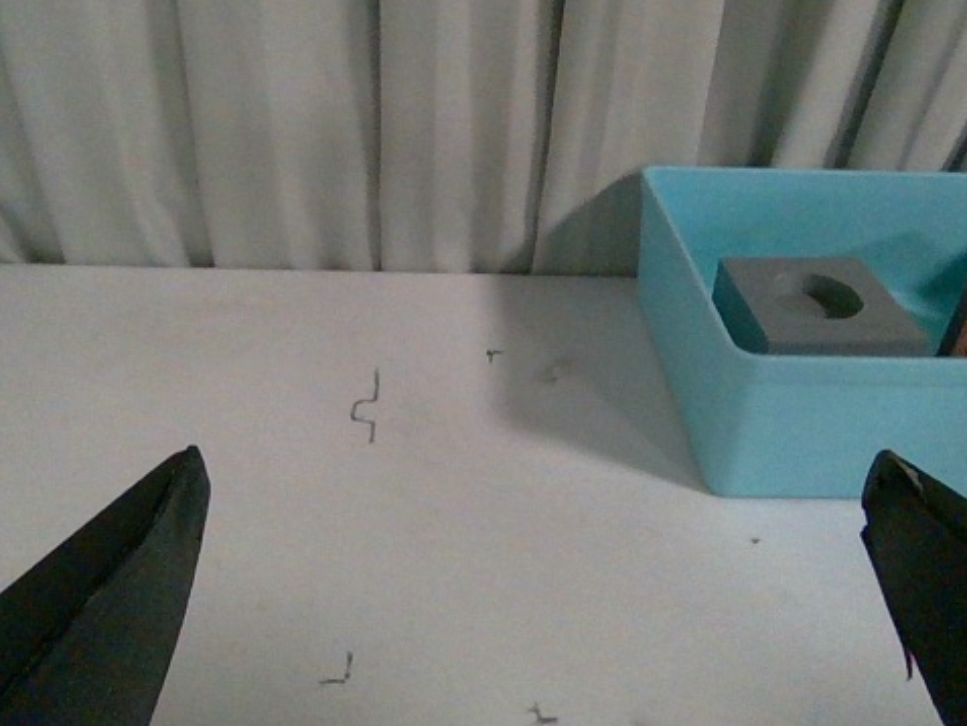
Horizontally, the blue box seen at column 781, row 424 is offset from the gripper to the right.
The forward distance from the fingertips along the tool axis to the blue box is 10 inches.
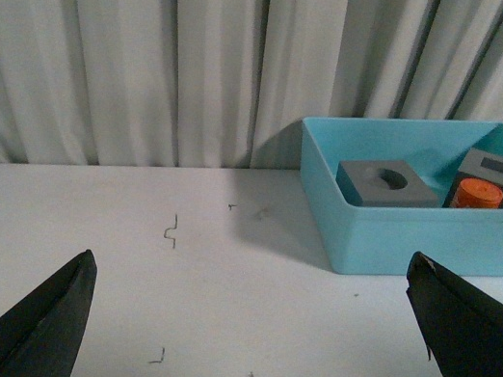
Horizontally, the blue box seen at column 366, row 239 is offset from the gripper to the right.
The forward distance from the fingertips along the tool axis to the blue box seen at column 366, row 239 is 10 inches.
